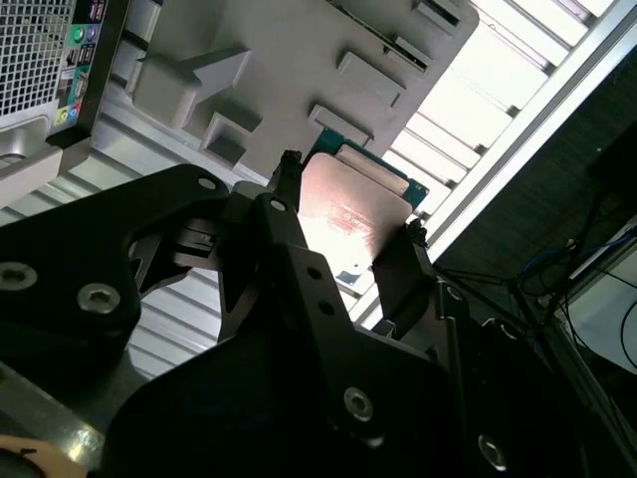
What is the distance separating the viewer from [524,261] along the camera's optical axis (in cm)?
134.8

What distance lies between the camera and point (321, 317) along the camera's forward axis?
75mm

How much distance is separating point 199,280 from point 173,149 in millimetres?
154

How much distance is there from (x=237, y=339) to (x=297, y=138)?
0.300 m

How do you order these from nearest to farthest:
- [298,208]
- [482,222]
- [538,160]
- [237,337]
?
[237,337], [298,208], [538,160], [482,222]

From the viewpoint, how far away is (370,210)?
14.9 centimetres

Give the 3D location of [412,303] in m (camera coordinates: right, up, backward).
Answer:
(0.031, -0.021, -0.127)

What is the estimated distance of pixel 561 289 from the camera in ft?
3.641

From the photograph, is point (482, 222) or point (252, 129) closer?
point (252, 129)

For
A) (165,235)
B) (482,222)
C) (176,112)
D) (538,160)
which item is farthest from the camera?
(482,222)

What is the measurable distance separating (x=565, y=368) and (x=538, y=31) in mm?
1031

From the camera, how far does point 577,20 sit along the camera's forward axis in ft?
0.972

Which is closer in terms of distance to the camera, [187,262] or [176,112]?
[187,262]

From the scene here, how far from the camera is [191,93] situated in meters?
0.207

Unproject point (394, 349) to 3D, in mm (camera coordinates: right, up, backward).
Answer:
(17, -24, -86)

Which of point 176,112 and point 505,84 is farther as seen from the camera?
point 505,84

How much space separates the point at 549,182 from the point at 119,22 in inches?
49.80

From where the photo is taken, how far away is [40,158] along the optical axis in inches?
12.01

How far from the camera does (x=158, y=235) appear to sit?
91 millimetres

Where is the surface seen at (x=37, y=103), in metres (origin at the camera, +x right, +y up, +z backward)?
(-0.208, 0.100, -0.291)

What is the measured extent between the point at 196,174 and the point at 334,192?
0.056 meters

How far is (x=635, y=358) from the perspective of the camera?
1365mm

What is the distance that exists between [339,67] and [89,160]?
265 mm
